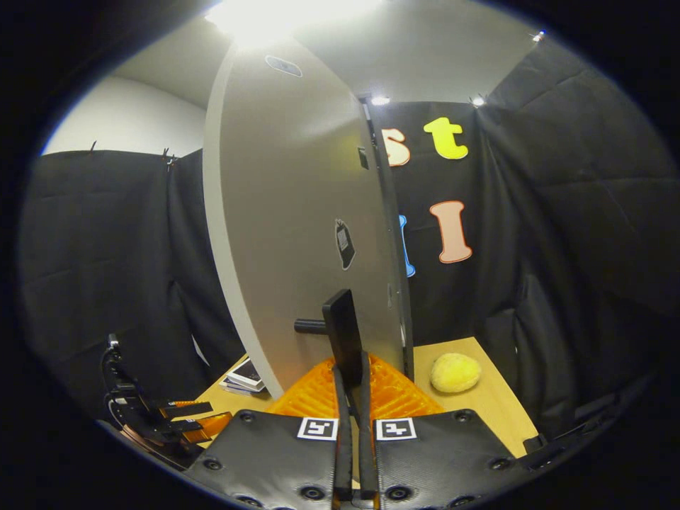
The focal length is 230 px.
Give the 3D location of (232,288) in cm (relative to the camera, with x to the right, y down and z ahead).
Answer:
(-4.7, 1.6, 9.0)

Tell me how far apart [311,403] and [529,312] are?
62.0cm

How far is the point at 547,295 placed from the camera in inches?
14.62

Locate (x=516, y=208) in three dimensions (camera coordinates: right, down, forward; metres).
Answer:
(0.472, -0.148, 0.464)

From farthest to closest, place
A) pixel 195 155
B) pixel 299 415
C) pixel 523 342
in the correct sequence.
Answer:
1. pixel 195 155
2. pixel 523 342
3. pixel 299 415

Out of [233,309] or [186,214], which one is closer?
[233,309]

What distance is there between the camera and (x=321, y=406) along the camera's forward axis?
0.249ft

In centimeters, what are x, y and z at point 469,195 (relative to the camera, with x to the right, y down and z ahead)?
(35.6, -19.0, 53.5)

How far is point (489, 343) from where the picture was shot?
0.51 meters

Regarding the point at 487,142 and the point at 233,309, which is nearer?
the point at 233,309

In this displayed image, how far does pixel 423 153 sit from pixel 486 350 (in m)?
0.68

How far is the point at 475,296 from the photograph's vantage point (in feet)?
1.83

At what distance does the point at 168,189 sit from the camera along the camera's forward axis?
23.53 inches

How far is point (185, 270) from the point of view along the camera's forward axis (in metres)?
0.65

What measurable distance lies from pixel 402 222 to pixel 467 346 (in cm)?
39.3

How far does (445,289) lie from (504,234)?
0.816 ft

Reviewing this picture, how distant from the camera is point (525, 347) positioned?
15.86 inches

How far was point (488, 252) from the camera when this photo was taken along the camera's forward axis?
536 millimetres

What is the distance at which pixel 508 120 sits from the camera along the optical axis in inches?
13.94

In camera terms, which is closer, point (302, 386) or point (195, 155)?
point (302, 386)

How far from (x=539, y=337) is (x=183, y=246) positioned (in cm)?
109.9

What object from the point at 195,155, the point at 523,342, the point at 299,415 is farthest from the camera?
the point at 195,155

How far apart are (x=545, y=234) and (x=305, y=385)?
1.851 feet
